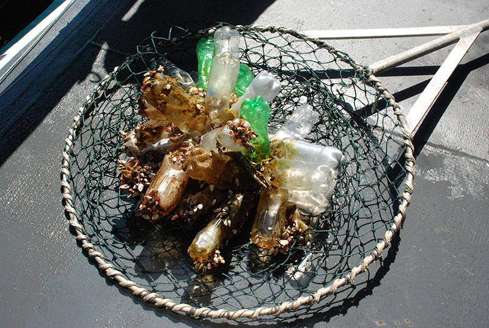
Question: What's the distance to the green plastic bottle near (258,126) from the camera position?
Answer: about 1.17 meters

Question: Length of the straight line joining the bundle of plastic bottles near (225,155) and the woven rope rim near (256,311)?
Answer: about 0.34 meters

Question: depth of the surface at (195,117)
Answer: about 1.26 meters

